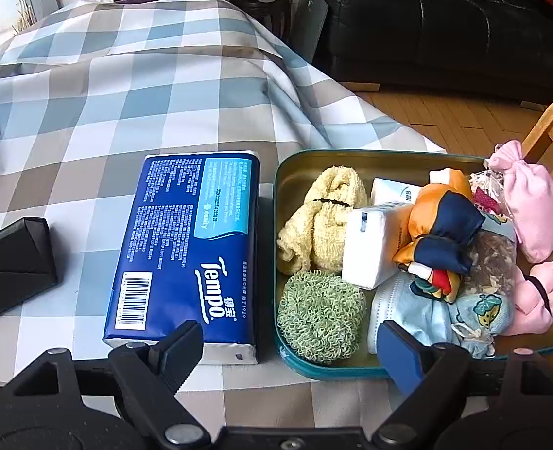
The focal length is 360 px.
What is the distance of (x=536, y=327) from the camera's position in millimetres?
231

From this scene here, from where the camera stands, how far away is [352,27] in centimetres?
87.3

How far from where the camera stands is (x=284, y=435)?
59 millimetres

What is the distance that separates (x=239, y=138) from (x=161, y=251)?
0.189 metres

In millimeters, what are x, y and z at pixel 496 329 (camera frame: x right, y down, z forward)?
(150, 70, 208)

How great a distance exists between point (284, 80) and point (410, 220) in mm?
316

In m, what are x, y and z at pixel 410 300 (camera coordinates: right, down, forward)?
(0.092, 0.051, 0.233)

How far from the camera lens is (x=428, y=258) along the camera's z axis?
0.701 feet

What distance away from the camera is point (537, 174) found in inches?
10.71

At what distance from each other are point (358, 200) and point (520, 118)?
1.234 metres

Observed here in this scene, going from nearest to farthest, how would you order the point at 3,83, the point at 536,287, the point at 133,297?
the point at 133,297, the point at 536,287, the point at 3,83

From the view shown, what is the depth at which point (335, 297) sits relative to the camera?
0.747 ft

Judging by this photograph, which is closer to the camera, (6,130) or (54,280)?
(54,280)

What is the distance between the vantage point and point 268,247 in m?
0.297

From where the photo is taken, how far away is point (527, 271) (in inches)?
10.56

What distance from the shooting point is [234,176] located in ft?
0.891

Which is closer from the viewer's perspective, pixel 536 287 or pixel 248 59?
pixel 536 287

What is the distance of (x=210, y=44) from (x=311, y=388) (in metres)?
0.498

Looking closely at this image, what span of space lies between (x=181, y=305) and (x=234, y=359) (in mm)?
53

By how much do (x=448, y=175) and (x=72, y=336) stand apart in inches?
12.74

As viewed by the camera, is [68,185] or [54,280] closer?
[54,280]

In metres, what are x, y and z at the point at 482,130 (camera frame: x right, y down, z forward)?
(0.673, -0.322, 1.034)

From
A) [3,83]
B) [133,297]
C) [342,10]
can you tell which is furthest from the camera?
[342,10]
